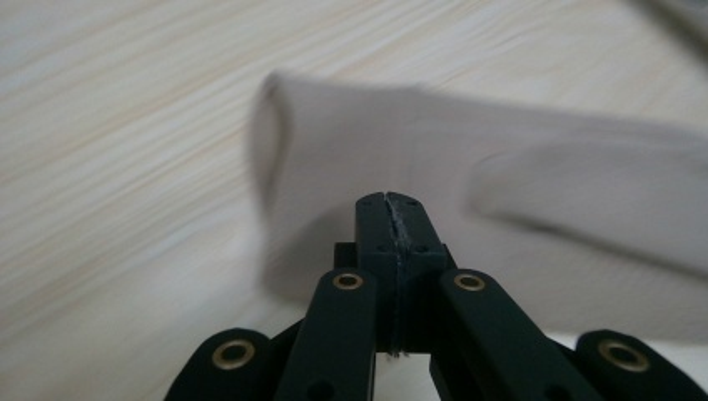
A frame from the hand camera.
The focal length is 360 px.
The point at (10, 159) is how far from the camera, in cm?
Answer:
The depth is 14 cm.
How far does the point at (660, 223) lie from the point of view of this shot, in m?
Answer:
About 0.13 m.
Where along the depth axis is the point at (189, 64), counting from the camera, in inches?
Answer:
It's roughly 6 in from the lens.
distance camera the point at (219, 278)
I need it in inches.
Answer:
That's 5 in.
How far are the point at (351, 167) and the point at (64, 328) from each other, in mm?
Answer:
Straight line: 110 mm.
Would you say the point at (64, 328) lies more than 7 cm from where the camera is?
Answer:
yes
